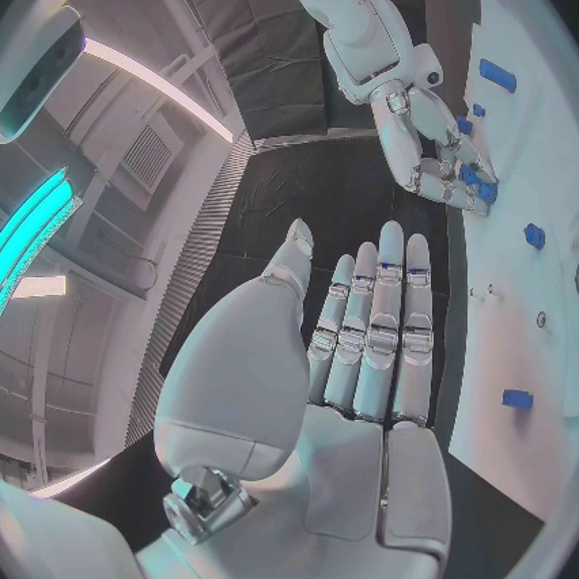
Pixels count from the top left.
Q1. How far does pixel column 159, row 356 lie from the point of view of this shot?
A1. approximately 1214 millimetres

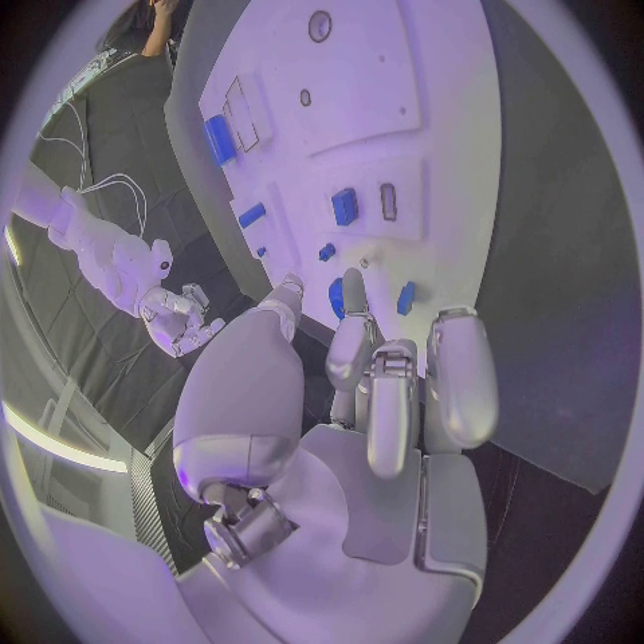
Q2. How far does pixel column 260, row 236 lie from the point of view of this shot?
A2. approximately 284 millimetres

